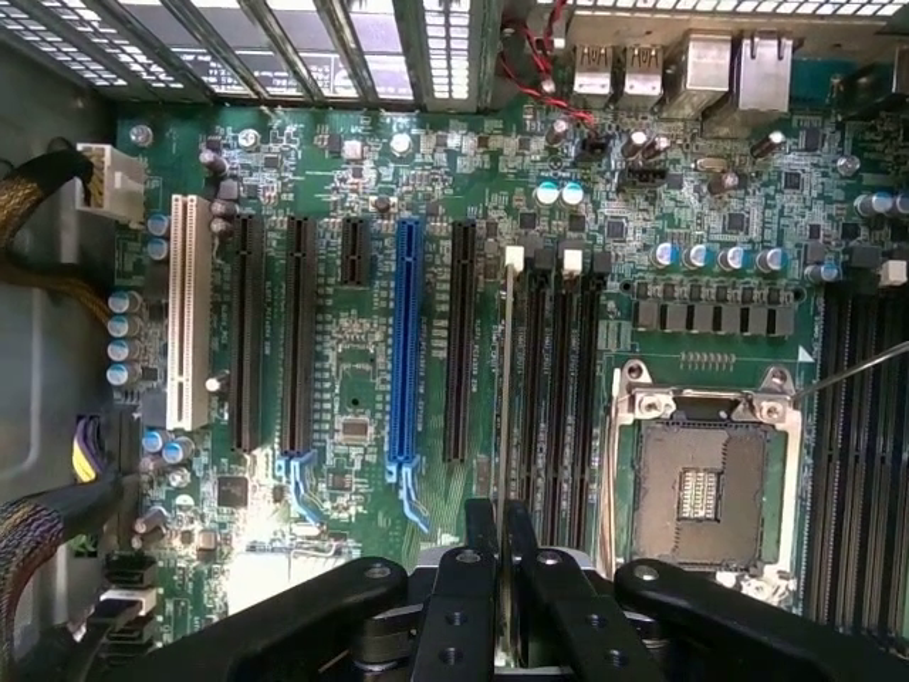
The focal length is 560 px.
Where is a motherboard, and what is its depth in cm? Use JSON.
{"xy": [389, 318], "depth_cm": 21.7}
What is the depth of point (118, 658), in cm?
20.6
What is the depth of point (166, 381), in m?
0.22
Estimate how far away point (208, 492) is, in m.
0.22
